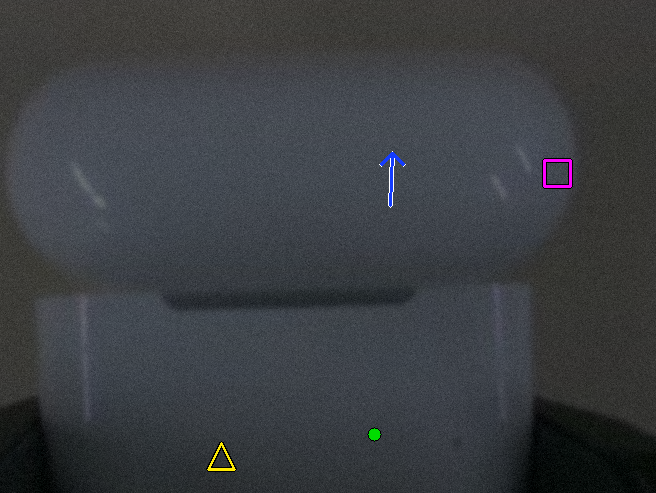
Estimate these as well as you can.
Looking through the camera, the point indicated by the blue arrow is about 7.4 cm away.
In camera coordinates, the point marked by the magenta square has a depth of 7.8 cm.
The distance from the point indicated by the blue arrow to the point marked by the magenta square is 1.5 cm.
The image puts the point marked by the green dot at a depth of 8.1 cm.
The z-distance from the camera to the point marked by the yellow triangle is 8.0 cm.
